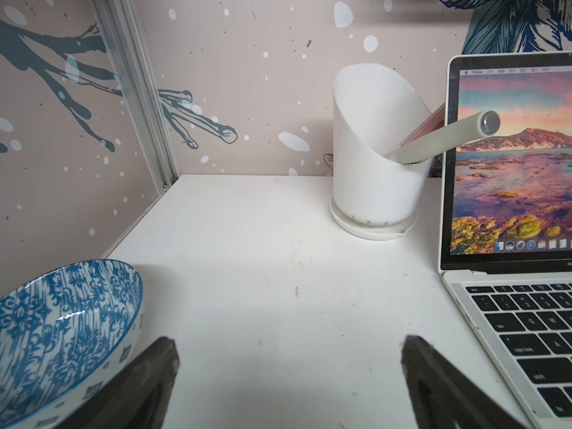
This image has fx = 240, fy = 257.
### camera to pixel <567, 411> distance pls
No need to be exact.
16 centimetres

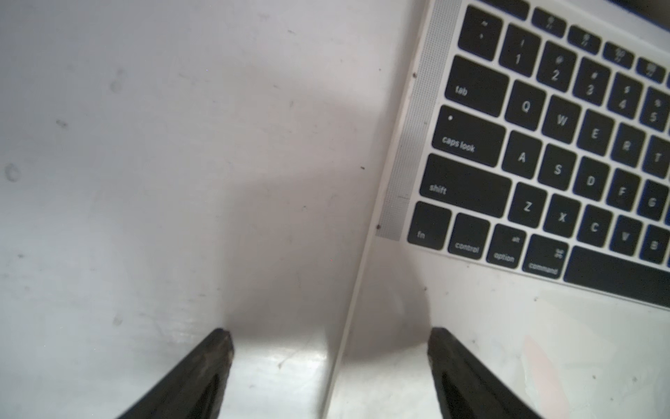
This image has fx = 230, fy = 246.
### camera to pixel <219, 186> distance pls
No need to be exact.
9 centimetres

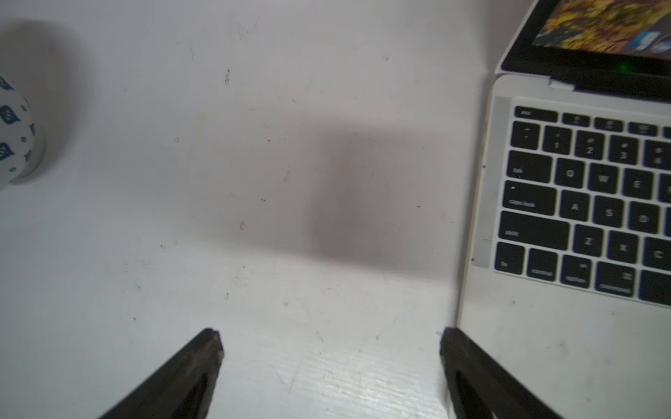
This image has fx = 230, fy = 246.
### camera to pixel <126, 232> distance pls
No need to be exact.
18 centimetres

